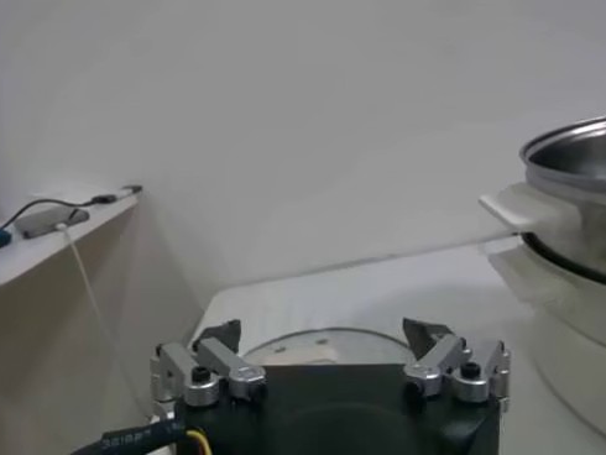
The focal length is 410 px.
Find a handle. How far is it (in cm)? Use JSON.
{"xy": [533, 212], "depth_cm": 29.9}
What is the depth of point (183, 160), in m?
0.71
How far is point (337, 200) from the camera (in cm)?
71.5
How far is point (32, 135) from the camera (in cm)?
70.9
